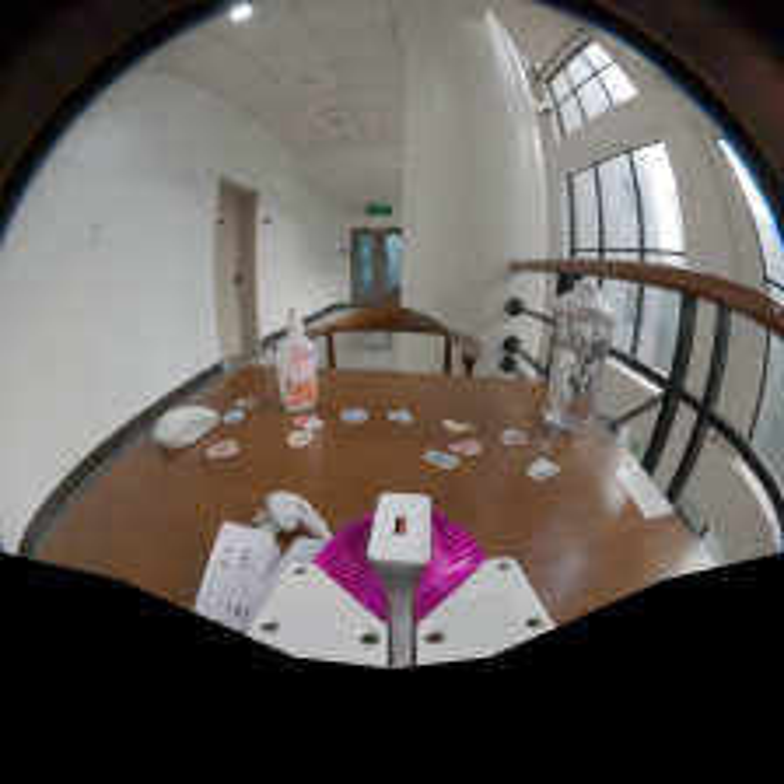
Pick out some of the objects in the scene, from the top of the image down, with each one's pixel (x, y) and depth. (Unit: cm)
- brown wooden chair: [390, 316]; 115.7 cm
- clear plastic water bottle: [582, 320]; 31.2 cm
- white computer mouse: [183, 425]; 33.1 cm
- small colorful sticker: [299, 439]; 37.1 cm
- small colorful sticker: [225, 449]; 33.6 cm
- white power plug: [285, 512]; 21.5 cm
- white paper: [306, 547]; 18.3 cm
- white paper: [243, 558]; 16.4 cm

